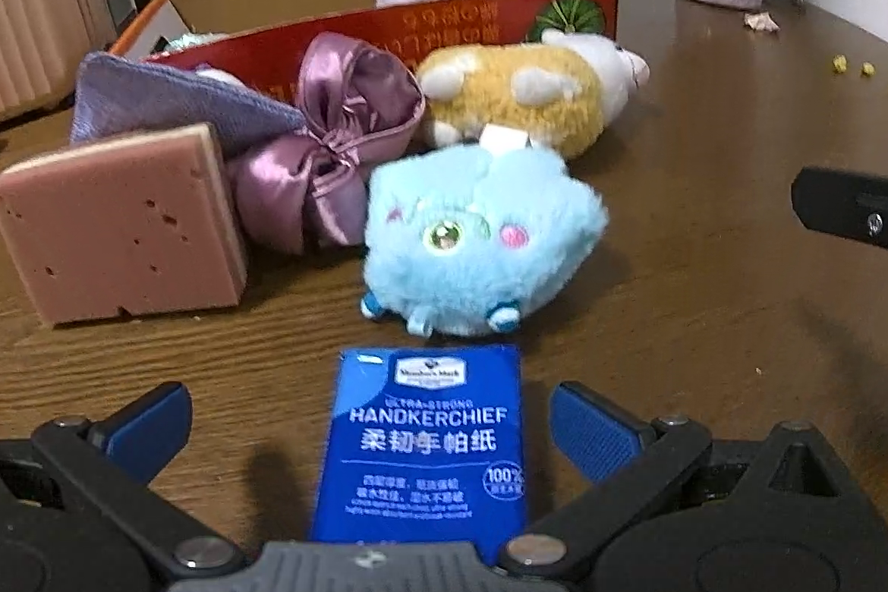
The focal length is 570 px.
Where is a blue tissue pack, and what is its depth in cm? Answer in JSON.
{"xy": [420, 442], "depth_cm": 14.0}
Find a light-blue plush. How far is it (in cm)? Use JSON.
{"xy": [479, 241], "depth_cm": 18.6}
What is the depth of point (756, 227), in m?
0.23
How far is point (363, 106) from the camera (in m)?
0.27
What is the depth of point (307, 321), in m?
0.22
